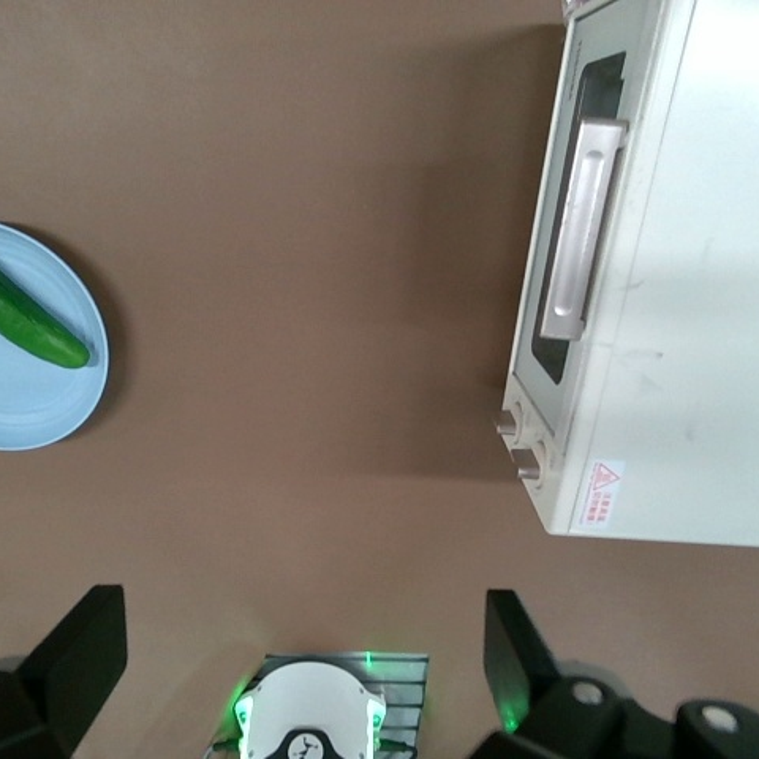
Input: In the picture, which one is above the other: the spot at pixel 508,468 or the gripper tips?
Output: The spot at pixel 508,468
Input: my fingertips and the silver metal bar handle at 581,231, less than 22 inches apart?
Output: Yes
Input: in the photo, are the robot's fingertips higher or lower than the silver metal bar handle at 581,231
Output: Lower
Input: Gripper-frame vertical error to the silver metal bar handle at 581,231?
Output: Up: 4.5 inches
